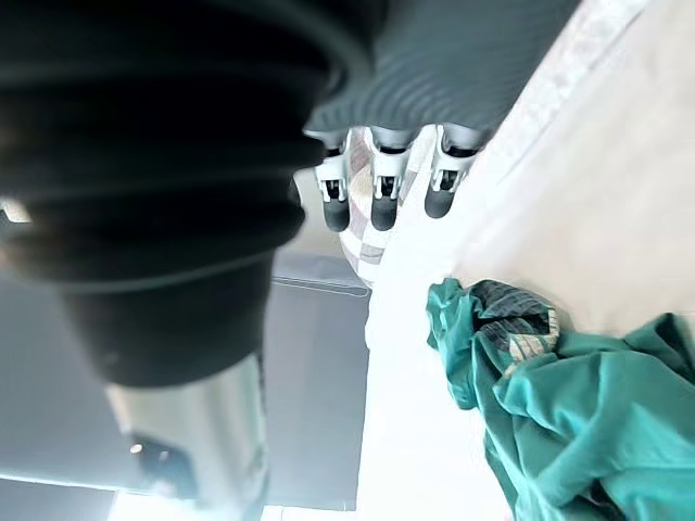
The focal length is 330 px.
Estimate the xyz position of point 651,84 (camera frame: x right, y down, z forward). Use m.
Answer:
(0.237, -0.144, 0.243)

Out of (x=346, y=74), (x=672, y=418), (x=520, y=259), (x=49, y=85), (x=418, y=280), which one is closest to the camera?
(x=49, y=85)

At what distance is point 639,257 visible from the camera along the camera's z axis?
0.230 m

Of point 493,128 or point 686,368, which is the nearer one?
point 493,128

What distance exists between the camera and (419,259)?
0.801m

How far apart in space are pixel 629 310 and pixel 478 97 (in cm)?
23.2

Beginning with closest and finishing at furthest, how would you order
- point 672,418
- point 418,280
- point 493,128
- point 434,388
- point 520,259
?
point 493,128
point 672,418
point 520,259
point 434,388
point 418,280

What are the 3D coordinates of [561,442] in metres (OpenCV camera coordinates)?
(0.148, 0.113, 0.217)

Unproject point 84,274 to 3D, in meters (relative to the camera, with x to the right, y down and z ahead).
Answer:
(-0.044, 0.000, 0.056)

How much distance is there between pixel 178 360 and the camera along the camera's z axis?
69 millimetres

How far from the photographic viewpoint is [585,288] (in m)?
0.274

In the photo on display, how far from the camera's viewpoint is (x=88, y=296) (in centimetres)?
6.2

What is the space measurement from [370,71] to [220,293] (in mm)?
61

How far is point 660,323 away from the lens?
18.9 centimetres

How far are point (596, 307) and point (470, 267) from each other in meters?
0.245

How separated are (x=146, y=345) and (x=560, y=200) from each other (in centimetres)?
37.7

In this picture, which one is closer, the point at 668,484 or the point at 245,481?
the point at 245,481

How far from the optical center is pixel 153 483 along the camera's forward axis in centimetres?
7.7

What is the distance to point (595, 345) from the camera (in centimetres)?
22.8

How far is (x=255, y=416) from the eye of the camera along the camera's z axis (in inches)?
3.29

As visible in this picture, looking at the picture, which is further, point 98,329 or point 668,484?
point 668,484

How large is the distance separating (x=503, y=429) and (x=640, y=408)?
0.126 metres
